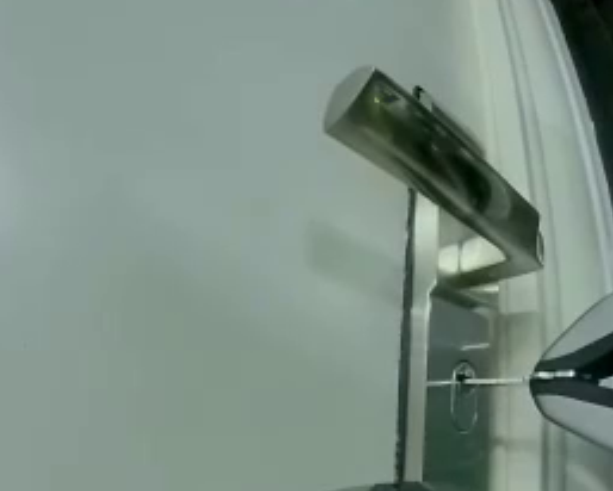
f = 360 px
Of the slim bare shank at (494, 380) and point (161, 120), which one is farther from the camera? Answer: That would be the slim bare shank at (494, 380).
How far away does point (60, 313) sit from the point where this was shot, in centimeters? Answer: I'd say 10.6 centimeters.
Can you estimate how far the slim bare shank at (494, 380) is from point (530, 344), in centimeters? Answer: It comes to 3.6 centimeters.
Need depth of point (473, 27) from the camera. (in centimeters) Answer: 34.4 centimeters, roughly.
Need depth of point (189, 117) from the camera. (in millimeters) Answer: Approximately 150 millimeters.
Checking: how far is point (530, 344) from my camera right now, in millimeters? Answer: Estimated at 185 millimeters.
